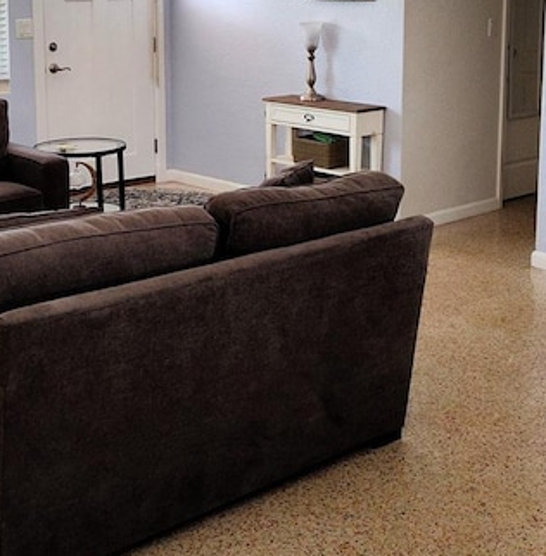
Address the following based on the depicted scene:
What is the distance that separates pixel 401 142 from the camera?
20.0 ft

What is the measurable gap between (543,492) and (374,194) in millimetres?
983

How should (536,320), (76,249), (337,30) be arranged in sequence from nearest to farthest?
(76,249) < (536,320) < (337,30)

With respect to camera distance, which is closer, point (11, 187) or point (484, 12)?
point (11, 187)

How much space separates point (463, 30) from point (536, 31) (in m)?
0.85

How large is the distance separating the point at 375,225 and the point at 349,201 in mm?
119

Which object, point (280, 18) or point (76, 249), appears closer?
point (76, 249)

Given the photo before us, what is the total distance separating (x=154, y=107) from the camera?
7467 millimetres

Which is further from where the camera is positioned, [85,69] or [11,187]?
[85,69]

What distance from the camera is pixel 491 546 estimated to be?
2980 mm

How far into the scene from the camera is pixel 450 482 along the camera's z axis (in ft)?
10.9

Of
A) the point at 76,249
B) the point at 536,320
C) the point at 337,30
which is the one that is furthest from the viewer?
the point at 337,30

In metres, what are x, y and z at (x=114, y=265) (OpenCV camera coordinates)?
(-0.39, -0.03, 2.69)

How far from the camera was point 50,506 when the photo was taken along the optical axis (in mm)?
2611

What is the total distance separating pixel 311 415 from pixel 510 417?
908 millimetres

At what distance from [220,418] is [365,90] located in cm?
366

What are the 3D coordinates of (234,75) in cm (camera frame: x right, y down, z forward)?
(-25, -132, 703)

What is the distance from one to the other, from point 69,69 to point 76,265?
4.56 metres

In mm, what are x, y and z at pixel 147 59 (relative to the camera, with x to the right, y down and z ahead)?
(-853, -1488, 7344)

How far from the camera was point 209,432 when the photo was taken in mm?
2909

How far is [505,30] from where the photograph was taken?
6.62 metres

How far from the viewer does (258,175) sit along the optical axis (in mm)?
7075

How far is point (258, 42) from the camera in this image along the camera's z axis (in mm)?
6803
